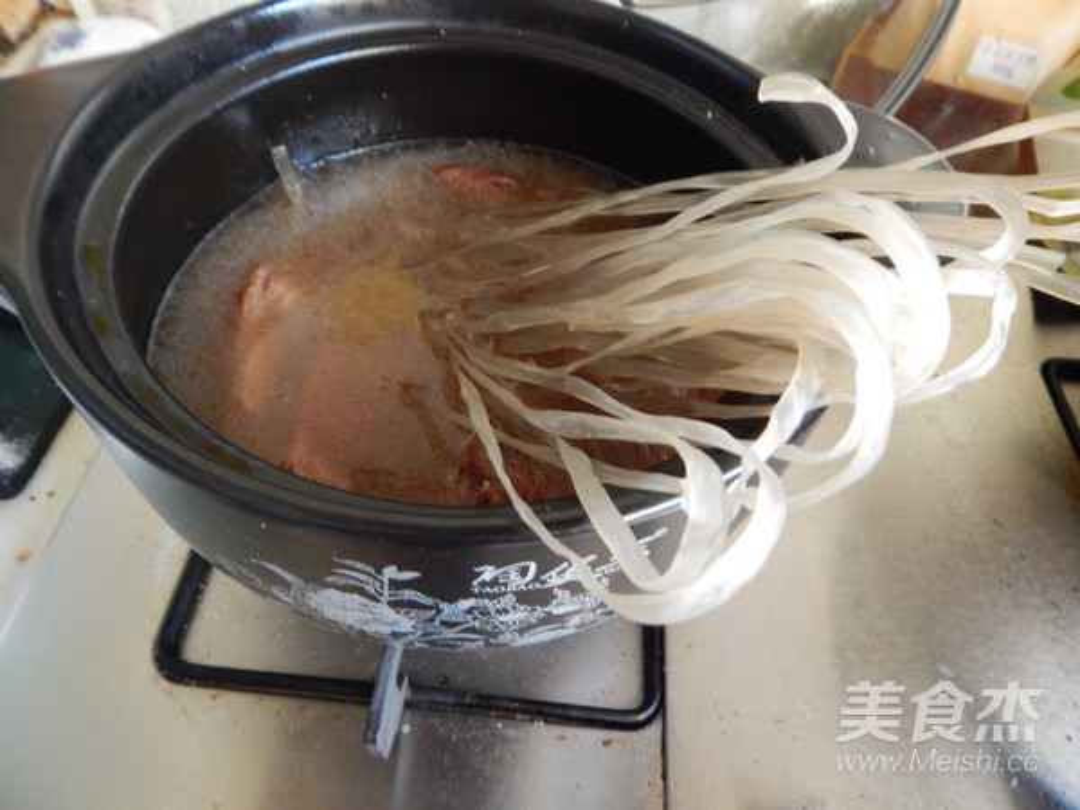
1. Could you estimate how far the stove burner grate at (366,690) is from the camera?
506 mm
